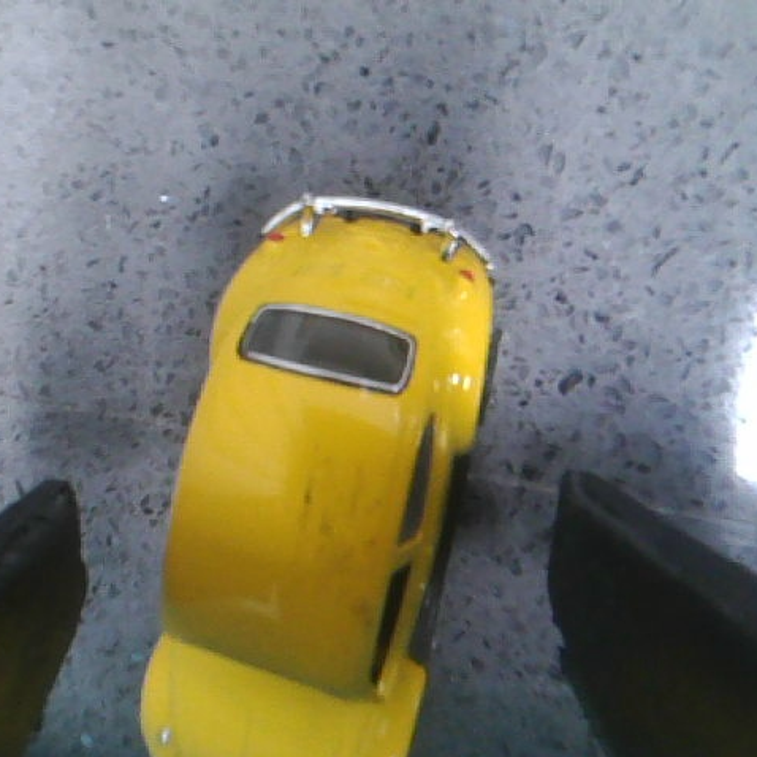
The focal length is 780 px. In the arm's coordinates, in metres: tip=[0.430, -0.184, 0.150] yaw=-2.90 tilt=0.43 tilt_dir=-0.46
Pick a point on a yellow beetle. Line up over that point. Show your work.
Yellow beetle: pixel (334, 420)
Spot straight below the gripper: (307, 570)
Gap right in the image ≈ 0.005 m
Gap up in the image ≈ 0.024 m
Image right, in the arm's axes = (cos(yaw), sin(yaw)) = (cos(-2.90), sin(-2.90)) = (-0.971, -0.239)
Image up, in the arm's axes = (-sin(yaw), cos(yaw)) = (0.239, -0.971)
Move = gap right · image right + gap up · image up = 0.005 · (-0.971, -0.239) + 0.024 · (0.239, -0.971) = (0.001, -0.024) m
Target = tip + move = (0.430, -0.184) + (0.001, -0.024) = (0.431, -0.208) m
Distance to move = √(0.001² + (-0.024)²) = 0.024 m
Lined up before the move (within 0.02 m)? 0.024 ≥ 0.02, so no
